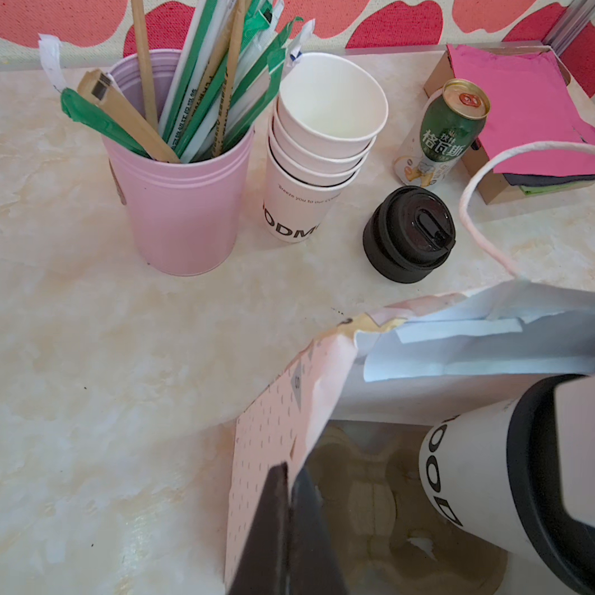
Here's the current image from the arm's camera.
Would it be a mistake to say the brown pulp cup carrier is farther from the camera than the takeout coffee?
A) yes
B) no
B
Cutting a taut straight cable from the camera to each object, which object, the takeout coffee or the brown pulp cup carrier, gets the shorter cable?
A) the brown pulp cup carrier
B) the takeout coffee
B
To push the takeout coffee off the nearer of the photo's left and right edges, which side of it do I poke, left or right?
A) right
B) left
B
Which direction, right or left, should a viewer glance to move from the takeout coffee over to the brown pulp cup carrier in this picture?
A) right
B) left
B
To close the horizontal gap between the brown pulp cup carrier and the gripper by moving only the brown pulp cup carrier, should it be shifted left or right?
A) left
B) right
A
